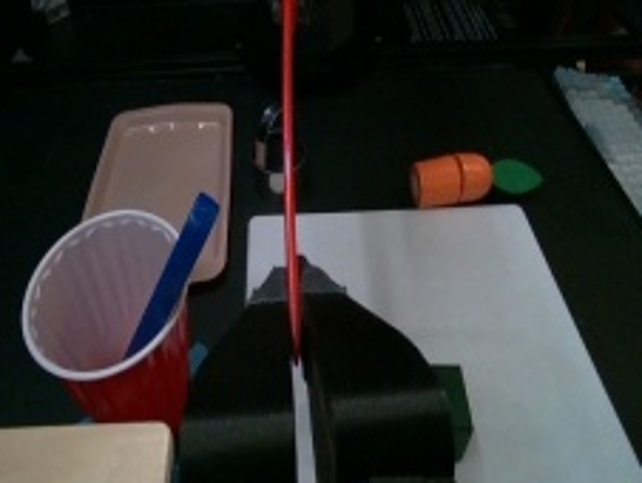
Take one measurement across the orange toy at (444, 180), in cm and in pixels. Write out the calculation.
Actual span ~ 7.2 cm
Edges: (413, 185), (492, 174)
Span in pixels = sqrt((492 - 413)**2 + (185 - 174)**2) = 80 px
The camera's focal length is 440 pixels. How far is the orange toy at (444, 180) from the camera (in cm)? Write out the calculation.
Distance from the camera = focal length * actual span / span in pixels = 440 * 7.2 / 80 = 39.6 cm
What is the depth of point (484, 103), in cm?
50.2
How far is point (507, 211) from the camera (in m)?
0.393
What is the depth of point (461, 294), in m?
0.341
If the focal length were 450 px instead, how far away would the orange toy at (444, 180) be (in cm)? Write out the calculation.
Distance from the camera = focal length * actual span / span in pixels = 450 * 7.2 / 80 = 40.5 cm
